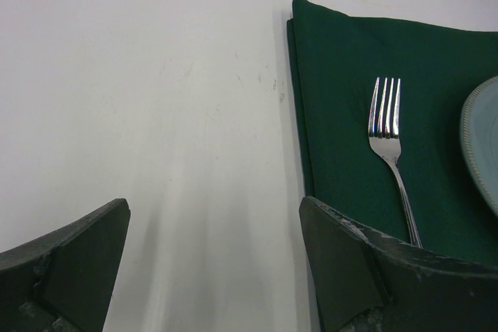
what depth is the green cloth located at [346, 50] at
The range from the camera to the green cloth is 28.9 centimetres.

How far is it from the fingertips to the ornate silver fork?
Distance from the claw tips to the ornate silver fork is estimated at 16.7 centimetres.

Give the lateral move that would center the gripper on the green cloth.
The left/right displacement of the green cloth relative to the tool tip is 12.8 centimetres right.

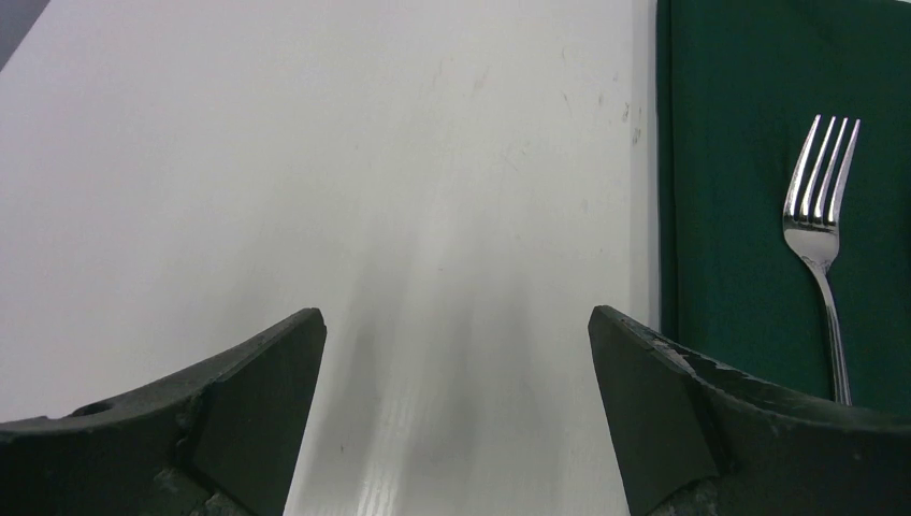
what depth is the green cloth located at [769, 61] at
The range from the camera to the green cloth is 25.1 centimetres.

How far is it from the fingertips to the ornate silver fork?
Distance from the claw tips to the ornate silver fork is estimated at 17.8 centimetres.

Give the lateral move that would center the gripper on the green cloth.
The left/right displacement of the green cloth relative to the tool tip is 17.1 centimetres right.

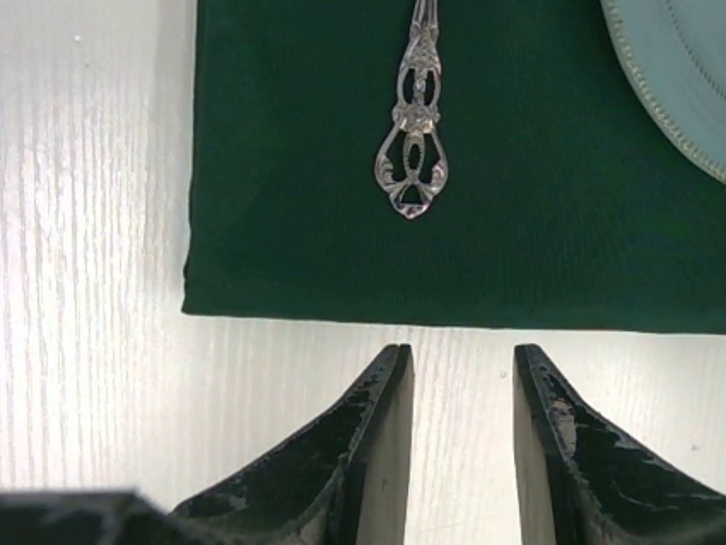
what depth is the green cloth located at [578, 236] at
The range from the camera to the green cloth is 28.0 centimetres.

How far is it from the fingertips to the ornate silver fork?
Distance from the claw tips to the ornate silver fork is estimated at 11.6 centimetres.

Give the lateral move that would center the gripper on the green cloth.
The left/right displacement of the green cloth relative to the tool tip is 4.3 centimetres right.

